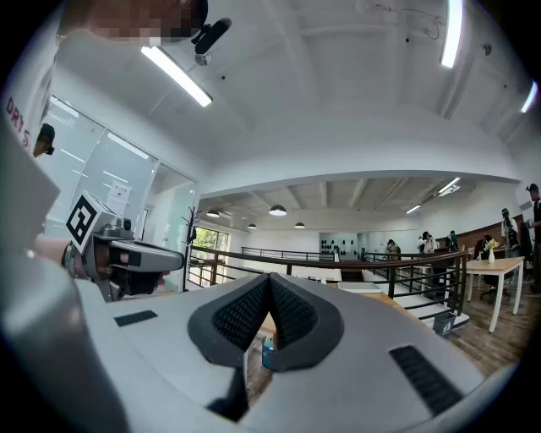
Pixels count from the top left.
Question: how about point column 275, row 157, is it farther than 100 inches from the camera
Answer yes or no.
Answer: No.

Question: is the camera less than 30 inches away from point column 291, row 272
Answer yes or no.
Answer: No.

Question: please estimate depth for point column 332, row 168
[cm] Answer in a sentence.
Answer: Along the camera's viewing axis, point column 332, row 168 is 159.6 centimetres out.

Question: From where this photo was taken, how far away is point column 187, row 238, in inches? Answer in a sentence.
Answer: The depth of point column 187, row 238 is 84.3 inches.

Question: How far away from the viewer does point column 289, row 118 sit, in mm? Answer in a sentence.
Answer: From the lens, point column 289, row 118 is about 2238 millimetres away.

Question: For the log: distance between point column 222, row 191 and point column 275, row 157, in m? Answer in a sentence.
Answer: Point column 222, row 191 and point column 275, row 157 sit about 1.220 metres from each other.

